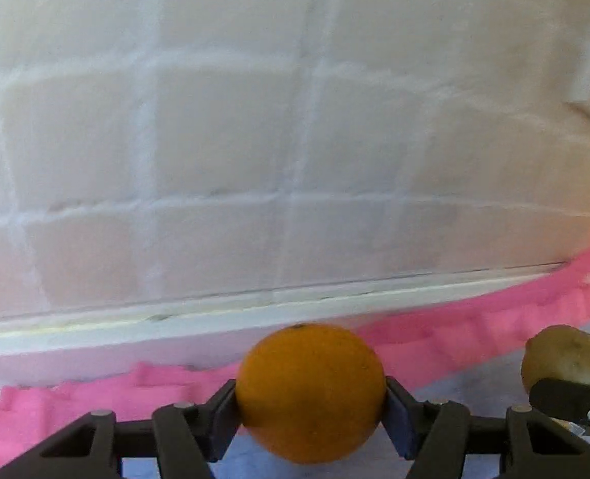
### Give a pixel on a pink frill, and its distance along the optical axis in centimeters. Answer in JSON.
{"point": [52, 408], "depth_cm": 18.0}

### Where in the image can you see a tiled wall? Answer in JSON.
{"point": [217, 141]}

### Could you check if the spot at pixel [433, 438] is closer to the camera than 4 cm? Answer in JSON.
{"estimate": false}

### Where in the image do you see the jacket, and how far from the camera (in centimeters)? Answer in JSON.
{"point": null, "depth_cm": null}

